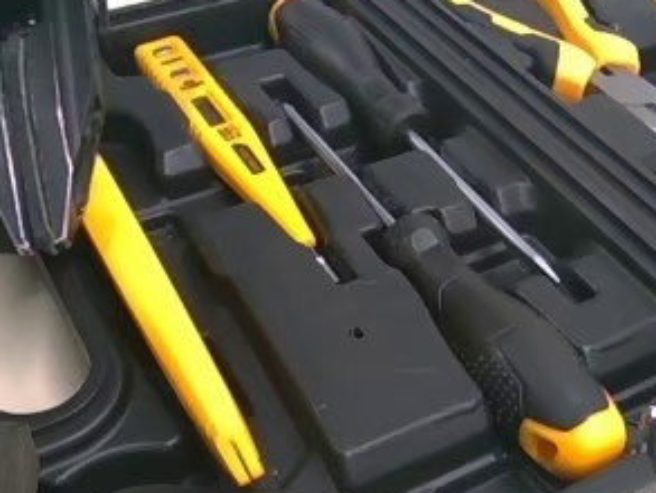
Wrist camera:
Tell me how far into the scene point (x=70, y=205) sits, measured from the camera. 0.212 m
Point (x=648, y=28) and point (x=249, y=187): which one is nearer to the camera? Point (x=249, y=187)
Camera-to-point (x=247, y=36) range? 0.332 m
